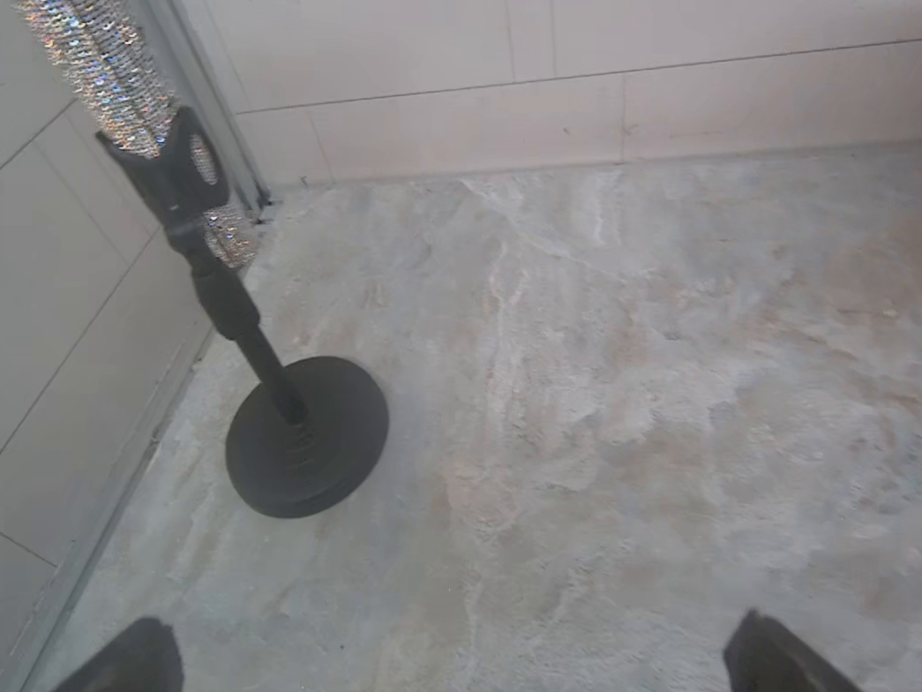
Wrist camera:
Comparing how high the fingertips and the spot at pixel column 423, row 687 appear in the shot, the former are higher.
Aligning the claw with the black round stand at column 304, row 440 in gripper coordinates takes 101mm to the left and 163mm down.
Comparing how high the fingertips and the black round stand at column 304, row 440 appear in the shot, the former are lower.
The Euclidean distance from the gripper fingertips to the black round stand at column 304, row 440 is 309mm.
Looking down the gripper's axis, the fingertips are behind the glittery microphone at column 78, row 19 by 178mm.
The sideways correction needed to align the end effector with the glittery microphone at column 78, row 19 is 142mm to the left.
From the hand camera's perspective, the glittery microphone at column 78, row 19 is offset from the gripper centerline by 75mm up.
